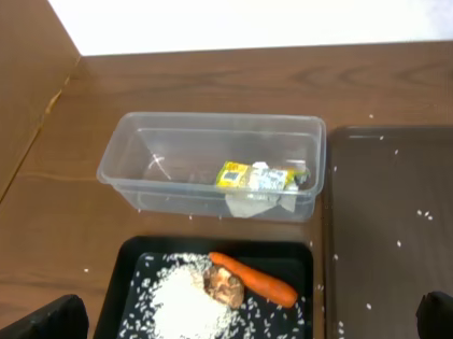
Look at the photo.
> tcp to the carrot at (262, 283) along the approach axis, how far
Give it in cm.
28.4 centimeters along the approach axis.
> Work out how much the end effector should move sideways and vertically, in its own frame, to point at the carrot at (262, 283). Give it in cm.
The gripper should go 1.1 centimeters to the right and 24.1 centimeters down.
